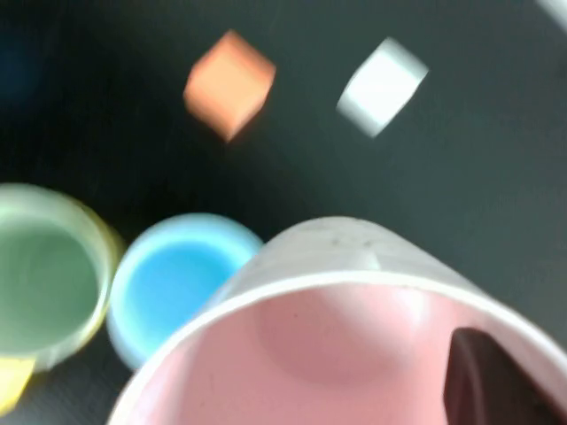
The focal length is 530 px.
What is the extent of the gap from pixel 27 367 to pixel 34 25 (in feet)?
0.715

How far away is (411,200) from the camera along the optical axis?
1.202 feet

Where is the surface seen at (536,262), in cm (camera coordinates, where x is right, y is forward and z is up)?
(17.9, 37.1, -3.0)

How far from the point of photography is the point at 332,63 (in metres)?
0.370

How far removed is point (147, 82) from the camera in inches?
14.00

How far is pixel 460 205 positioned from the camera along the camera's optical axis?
0.369 m

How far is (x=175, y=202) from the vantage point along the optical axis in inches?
13.86

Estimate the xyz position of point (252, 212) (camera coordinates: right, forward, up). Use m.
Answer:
(-0.016, 0.356, 0.004)

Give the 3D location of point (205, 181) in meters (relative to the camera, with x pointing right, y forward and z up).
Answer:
(-0.047, 0.354, 0.025)

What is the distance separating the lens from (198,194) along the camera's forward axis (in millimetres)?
353

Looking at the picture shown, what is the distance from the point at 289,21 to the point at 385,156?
0.114 metres

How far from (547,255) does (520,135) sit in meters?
0.085

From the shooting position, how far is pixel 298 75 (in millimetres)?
367

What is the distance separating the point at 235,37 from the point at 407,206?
0.539 feet

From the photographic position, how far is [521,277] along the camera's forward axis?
1.211ft

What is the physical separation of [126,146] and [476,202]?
0.239 meters

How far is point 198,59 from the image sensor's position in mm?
360

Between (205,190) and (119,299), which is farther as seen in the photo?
(205,190)

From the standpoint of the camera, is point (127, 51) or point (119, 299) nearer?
point (119, 299)

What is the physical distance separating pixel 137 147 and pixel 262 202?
8.9 cm

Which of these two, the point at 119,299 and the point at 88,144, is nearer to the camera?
the point at 119,299
